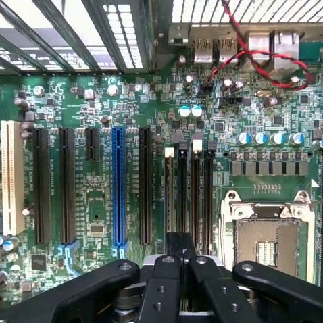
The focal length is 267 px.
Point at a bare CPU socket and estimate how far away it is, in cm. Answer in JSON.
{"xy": [267, 243], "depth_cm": 21.0}
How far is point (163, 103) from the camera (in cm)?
20.9
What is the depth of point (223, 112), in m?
0.208
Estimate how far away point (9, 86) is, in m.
0.209
